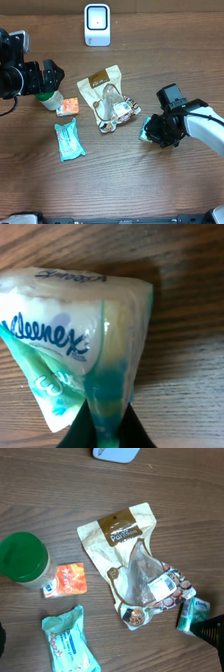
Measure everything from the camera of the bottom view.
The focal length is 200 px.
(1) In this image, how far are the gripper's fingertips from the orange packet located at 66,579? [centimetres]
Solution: 25.4
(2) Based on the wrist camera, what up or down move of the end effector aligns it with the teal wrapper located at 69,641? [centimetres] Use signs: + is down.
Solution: 19.1
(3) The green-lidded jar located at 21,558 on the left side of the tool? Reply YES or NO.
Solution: YES
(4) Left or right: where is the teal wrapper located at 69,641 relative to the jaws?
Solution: left
